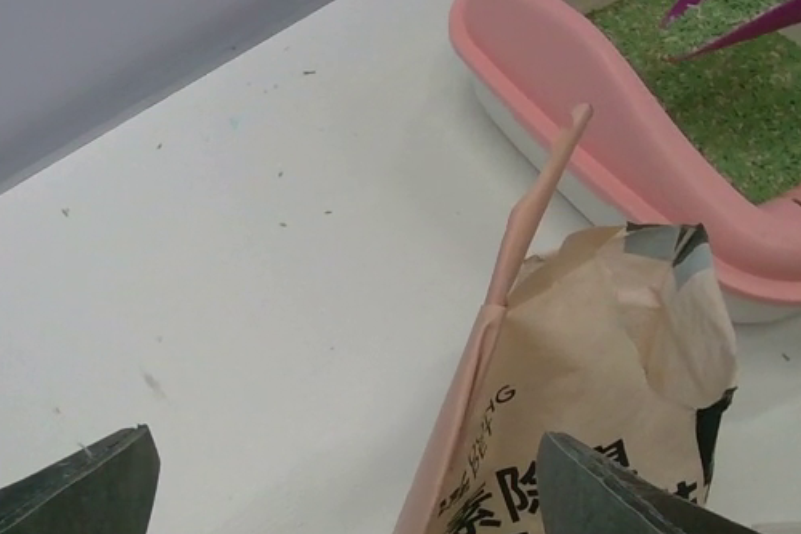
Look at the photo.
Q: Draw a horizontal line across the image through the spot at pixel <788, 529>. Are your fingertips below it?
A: No.
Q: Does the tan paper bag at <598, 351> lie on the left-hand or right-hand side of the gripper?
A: right
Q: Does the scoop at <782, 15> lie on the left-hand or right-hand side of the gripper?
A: right
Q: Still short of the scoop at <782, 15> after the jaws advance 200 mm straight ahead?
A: Yes.
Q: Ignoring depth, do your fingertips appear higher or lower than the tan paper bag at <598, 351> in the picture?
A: Lower.
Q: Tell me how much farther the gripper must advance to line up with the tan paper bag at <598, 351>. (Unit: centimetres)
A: 6
